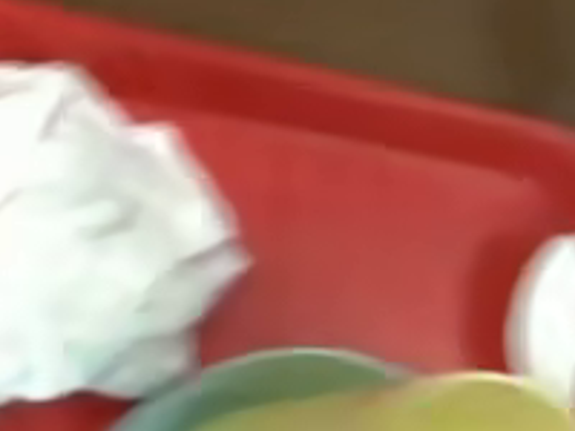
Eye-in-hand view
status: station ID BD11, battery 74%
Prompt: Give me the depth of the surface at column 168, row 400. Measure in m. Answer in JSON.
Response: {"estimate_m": 0.203}

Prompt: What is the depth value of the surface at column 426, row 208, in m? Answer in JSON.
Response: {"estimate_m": 0.287}

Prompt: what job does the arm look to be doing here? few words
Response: Possibly clearing a used tray

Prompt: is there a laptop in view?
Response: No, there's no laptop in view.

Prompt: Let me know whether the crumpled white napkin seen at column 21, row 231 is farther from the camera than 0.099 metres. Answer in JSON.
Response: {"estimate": true}

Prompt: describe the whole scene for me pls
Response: A red tray with a raised rim sits on a brownish surface, with a crumpled white paper or cloth item on its left side. A rounded greenish and yellow item is at the bottom edge, and part of a white rounded object shows at the right. The image is blurry.

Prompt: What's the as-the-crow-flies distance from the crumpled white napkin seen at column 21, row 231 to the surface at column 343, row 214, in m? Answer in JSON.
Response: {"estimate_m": 0.107}

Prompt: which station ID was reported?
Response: The station ID is BD11.

